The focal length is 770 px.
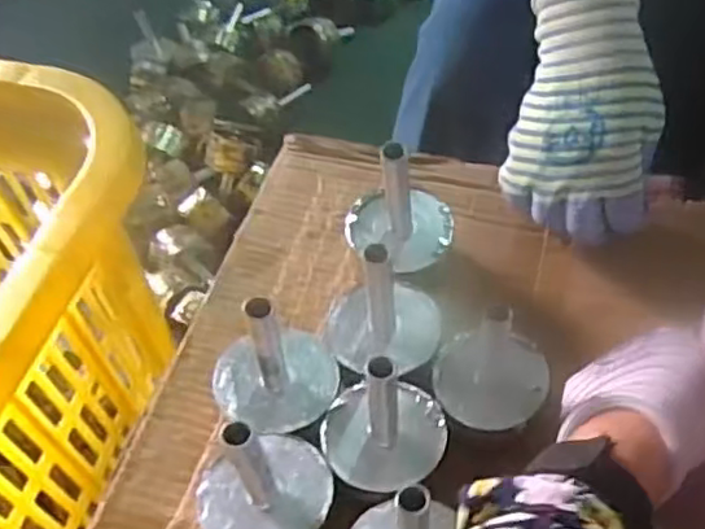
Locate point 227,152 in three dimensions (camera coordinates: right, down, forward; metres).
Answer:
(-0.137, -0.125, 0.997)

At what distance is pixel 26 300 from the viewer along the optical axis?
46.8cm

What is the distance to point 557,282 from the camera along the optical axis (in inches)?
18.76

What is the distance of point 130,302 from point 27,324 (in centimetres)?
15.0

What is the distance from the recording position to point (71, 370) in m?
0.561

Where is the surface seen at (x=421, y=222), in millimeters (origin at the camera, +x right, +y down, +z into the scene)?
(43, -23, 457)

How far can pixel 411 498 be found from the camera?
0.298 meters

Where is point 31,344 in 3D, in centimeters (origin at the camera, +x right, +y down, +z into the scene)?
(-16.7, 4.7, 46.0)

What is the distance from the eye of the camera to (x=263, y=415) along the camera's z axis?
399 mm

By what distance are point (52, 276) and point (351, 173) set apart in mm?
191

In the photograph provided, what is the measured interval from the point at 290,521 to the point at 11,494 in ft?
0.762

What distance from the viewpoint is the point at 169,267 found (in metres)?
0.953

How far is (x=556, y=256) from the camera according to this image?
487mm

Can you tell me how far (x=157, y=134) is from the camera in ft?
3.603

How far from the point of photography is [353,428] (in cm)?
39.1
